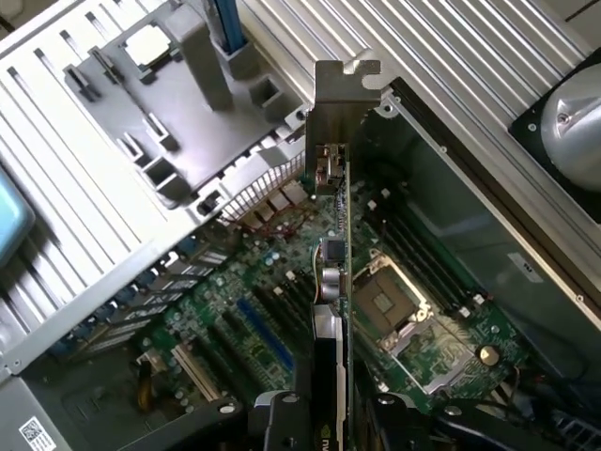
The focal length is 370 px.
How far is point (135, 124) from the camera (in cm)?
44.0
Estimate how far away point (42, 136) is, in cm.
45.0
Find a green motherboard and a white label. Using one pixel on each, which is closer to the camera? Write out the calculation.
Green motherboard: pixel (242, 323), depth ≈ 39.5 cm
White label: pixel (524, 267), depth ≈ 28.3 cm
Comparison: 28.3 < 39.5
Answer: white label
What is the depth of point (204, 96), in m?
0.42
